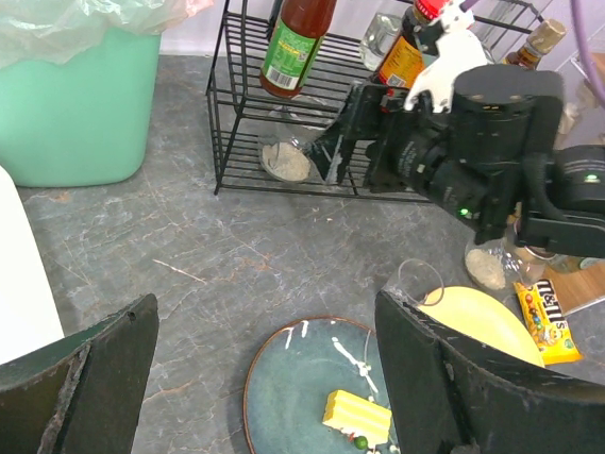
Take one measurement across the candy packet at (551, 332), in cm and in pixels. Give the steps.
Real size ~ 11.3 cm
Edge pixels: (531, 286), (563, 361)
Apparent size = sqrt((563 - 531)**2 + (361 - 286)**2) = 82 px
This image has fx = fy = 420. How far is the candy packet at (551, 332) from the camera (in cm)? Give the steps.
Distance from the camera = focal length * real size / apparent size = 420 * 11.3 / 82 = 57.9 cm
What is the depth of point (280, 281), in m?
0.531
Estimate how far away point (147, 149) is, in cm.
57.4
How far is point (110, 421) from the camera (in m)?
0.104
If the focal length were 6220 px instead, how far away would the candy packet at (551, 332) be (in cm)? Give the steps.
Distance from the camera = focal length * real size / apparent size = 6220 * 11.3 / 82 = 857.1 cm
